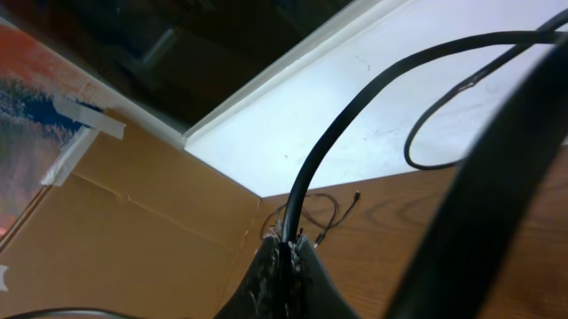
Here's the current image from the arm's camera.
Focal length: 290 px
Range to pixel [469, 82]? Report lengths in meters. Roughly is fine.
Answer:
approximately 0.42 meters
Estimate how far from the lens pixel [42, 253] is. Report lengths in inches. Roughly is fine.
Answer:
approximately 28 inches
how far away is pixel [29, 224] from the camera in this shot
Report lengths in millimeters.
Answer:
approximately 704 millimeters
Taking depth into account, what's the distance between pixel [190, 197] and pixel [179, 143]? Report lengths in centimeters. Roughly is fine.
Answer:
approximately 19 centimeters
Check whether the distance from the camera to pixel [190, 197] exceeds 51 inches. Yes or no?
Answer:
no
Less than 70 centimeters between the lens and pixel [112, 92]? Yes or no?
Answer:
no
